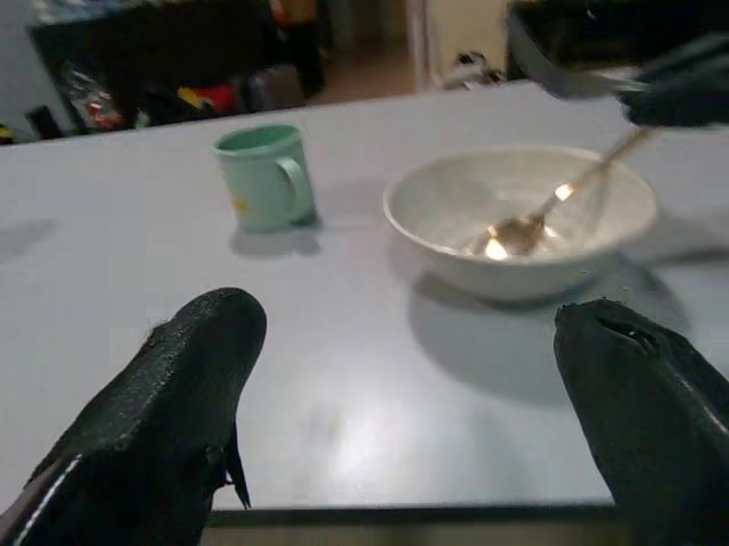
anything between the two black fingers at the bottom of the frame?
No, nothing held

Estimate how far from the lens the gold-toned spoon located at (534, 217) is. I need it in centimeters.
approximately 31.4 cm

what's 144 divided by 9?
144 divided by 9 is 16.

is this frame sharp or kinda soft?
It's soft and a bit blurry overall, especially in the background.

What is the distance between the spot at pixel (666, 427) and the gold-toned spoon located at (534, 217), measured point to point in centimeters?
approximately 26.3 cm

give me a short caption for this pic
Mug and bowl on a white table

